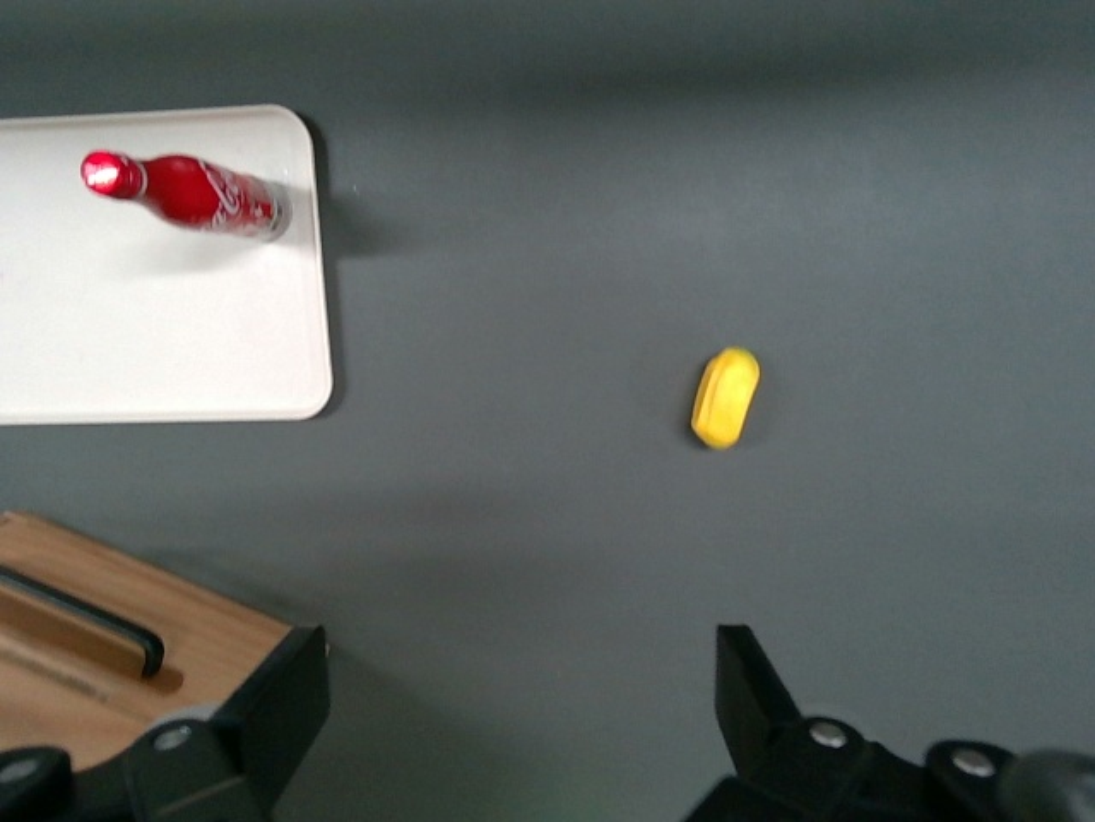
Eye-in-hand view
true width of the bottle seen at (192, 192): 0.05 m
